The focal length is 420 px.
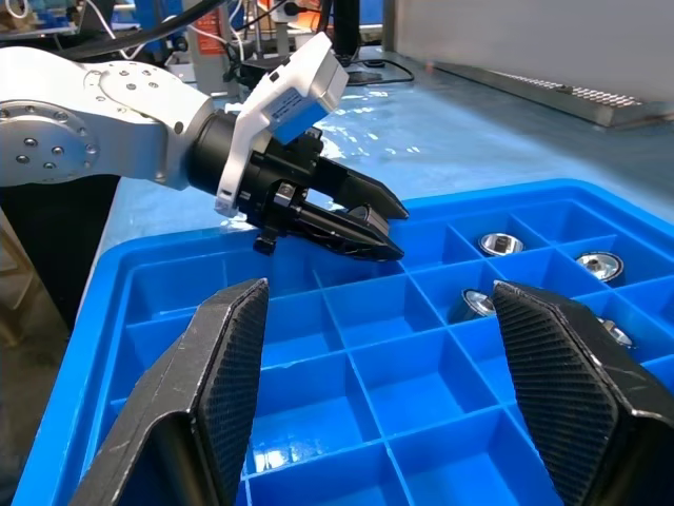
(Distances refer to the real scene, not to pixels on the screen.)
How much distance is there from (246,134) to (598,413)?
0.615ft

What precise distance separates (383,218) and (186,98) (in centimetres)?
14.0

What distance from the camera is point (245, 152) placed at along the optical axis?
21.5cm

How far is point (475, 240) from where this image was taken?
0.997 ft

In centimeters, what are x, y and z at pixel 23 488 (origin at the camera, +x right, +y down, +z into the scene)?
(-10.1, 7.7, 13.3)

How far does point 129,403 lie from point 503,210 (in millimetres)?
294

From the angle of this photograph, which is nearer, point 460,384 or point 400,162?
point 460,384

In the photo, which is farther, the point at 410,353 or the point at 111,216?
the point at 111,216

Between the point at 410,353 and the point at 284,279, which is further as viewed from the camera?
the point at 284,279

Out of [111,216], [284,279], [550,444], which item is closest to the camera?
[550,444]

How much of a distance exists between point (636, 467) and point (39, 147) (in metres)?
0.258

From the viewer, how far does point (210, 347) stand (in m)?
0.070

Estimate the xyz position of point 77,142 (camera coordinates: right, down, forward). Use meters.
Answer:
(-0.132, -0.057, 0.211)

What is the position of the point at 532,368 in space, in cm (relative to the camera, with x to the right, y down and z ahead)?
(4.2, 2.4, 8.5)

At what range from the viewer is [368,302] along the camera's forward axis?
0.817 ft

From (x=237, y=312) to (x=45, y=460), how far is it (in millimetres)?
117

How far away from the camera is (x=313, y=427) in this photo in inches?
7.81

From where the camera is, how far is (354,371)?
19.2 cm

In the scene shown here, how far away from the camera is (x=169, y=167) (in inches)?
9.32

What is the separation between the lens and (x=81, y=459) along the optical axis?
14.9 cm

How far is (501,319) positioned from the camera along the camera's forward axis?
0.102 metres

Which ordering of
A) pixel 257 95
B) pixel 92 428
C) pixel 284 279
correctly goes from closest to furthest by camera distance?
pixel 92 428, pixel 257 95, pixel 284 279

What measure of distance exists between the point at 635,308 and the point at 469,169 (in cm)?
29.4
